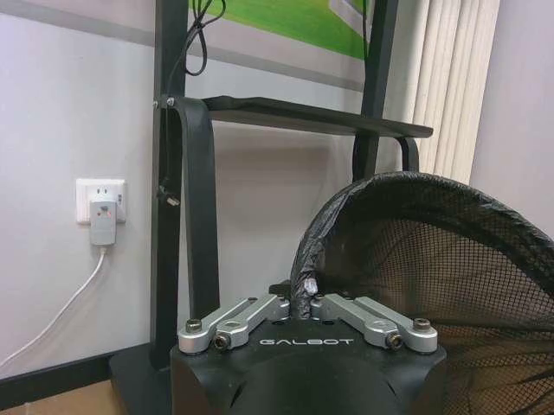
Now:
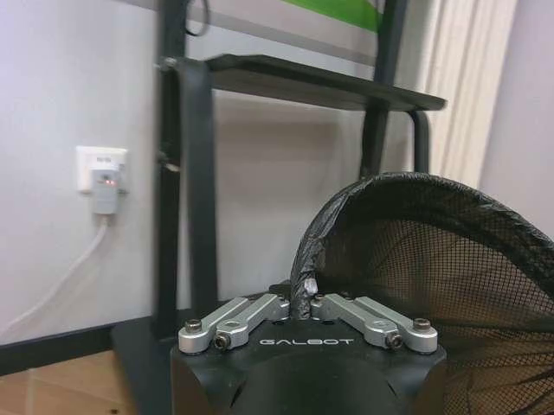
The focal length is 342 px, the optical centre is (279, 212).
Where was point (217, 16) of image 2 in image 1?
[212, 50]
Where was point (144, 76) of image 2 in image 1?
[142, 109]
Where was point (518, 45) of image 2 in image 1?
[498, 70]
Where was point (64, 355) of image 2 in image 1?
[62, 387]
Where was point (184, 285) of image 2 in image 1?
[182, 311]
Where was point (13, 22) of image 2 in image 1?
[16, 64]
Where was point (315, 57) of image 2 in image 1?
[306, 85]
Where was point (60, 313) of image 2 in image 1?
[58, 344]
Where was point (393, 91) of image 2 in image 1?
[383, 123]
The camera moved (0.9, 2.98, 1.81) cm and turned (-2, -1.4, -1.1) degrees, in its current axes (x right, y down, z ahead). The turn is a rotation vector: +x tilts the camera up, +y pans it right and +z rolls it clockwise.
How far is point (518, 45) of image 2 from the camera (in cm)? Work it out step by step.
In image 1: (498, 70)
Lens distortion: small
With the camera's turn undone = (498, 70) rotated by (2, 1.4, 1.1) degrees = (516, 58)
Parallax in y = 58 - 45 = 13 px
Pixels from centre = 58 - 212 = -154 px
Depth = (focal length * move down - pixels from centre * move ahead) / parallax = (342 * 2.98 - (-154) * 1.81) / 13 = (1019.16 - (-278.74)) / 13 = 1297.9 / 13 = 99.8 cm
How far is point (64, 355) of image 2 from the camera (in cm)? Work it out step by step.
In image 1: (62, 387)
Lens distortion: small
With the camera's turn undone = (62, 387) rotated by (2, 1.4, 1.1) degrees = (74, 366)
Parallax in y = 366 - 355 = 11 px
Pixels from centre = 366 - 212 = 154 px
Depth = (focal length * move down - pixels from centre * move ahead) / parallax = (342 * 2.98 - 154 * 1.81) / 11 = (1019.16 - 278.74) / 11 = 740.42 / 11 = 67.3 cm
